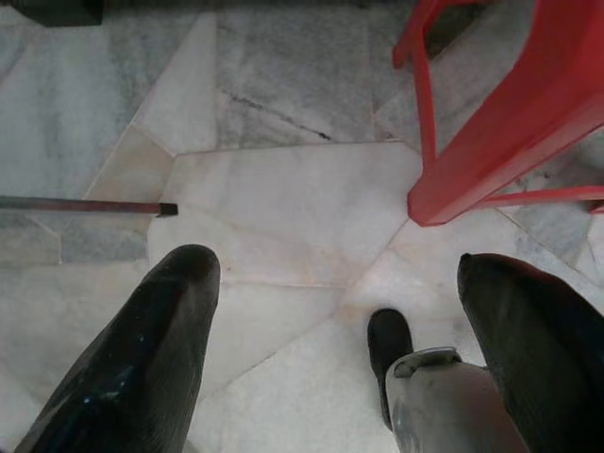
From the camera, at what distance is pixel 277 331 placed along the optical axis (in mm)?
655

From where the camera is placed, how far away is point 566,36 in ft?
0.792

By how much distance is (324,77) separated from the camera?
0.699 metres

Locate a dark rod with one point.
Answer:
(86,205)

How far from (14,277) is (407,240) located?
2.374 feet

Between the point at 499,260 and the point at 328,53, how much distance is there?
694mm

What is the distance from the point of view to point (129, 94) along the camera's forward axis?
73.5 cm

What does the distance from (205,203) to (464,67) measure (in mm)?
526

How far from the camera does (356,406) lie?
628mm

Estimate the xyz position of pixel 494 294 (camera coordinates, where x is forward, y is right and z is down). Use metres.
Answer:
(0.087, 0.042, 0.016)

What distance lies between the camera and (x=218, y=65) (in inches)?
28.50

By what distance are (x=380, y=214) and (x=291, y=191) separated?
0.162 m

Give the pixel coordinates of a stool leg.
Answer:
(491, 141)

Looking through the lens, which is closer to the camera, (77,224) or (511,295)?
(511,295)

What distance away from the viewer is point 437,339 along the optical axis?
2.071 ft

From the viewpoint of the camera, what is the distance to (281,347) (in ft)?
2.136

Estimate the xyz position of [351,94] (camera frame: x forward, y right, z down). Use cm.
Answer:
(69.0, 7.8, -23.4)

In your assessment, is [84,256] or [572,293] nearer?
[572,293]
